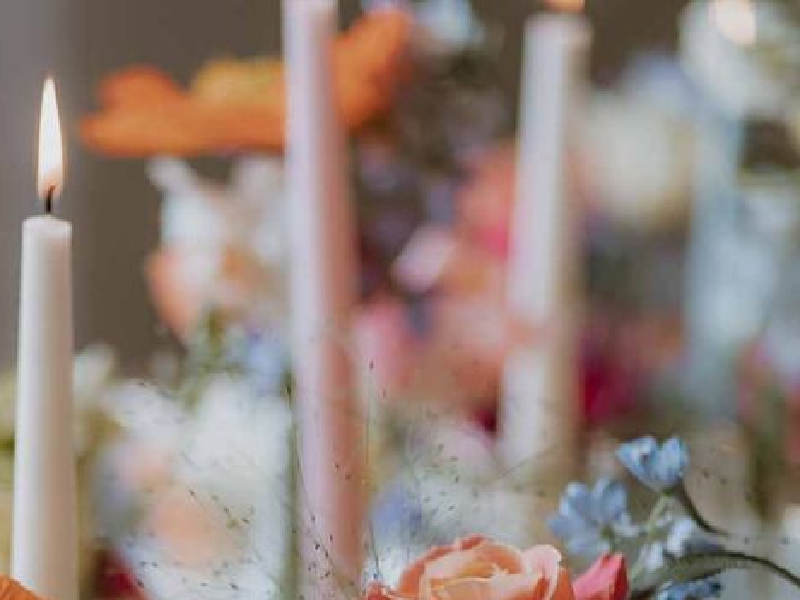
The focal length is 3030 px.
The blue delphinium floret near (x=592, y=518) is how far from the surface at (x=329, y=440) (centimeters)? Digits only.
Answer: 14.7
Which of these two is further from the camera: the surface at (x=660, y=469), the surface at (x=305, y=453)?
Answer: surface at (x=305, y=453)
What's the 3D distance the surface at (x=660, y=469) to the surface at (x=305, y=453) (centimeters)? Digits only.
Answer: 20.2
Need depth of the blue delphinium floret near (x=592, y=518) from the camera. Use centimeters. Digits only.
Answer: 97.2
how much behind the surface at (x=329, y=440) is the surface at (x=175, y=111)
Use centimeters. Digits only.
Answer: 22.9
